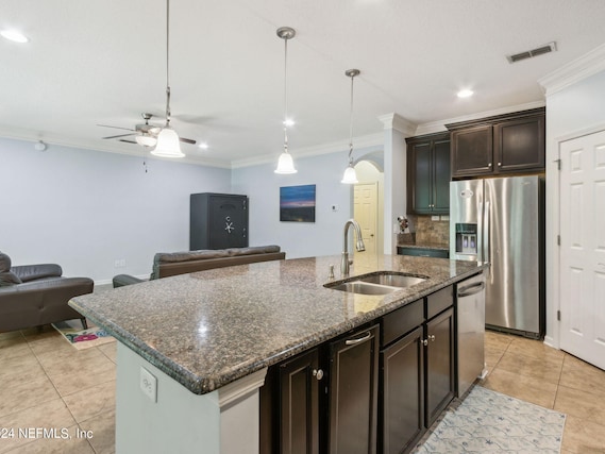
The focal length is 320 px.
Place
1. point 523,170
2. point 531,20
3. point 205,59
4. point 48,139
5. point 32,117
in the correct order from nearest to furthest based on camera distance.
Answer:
point 531,20 → point 205,59 → point 523,170 → point 32,117 → point 48,139

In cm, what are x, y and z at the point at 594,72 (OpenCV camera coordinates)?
(249, -131, 262)

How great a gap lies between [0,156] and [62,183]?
82 cm

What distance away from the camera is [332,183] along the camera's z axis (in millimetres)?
5853

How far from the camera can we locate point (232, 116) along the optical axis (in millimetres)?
4396

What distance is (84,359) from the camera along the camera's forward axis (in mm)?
2992

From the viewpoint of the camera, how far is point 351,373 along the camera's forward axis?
1264 mm

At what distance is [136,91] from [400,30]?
2.83 meters

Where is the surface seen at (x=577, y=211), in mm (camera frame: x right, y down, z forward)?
(2511, -146, 2815)

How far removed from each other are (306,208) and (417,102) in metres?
3.05

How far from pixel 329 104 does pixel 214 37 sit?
5.60 feet

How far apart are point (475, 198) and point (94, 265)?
629 cm

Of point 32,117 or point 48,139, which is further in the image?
point 48,139

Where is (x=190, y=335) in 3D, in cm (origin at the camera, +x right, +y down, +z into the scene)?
(-36, 35, 105)

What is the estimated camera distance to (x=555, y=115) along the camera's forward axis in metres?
3.02

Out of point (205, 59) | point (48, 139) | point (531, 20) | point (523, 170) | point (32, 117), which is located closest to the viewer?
point (531, 20)

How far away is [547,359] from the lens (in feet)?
9.32

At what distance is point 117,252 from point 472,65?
20.9 feet

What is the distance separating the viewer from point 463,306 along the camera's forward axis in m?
2.18

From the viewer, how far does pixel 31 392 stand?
2.45 meters

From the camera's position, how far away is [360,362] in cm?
131

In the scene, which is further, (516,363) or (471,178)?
(471,178)

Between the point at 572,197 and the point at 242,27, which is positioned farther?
the point at 572,197
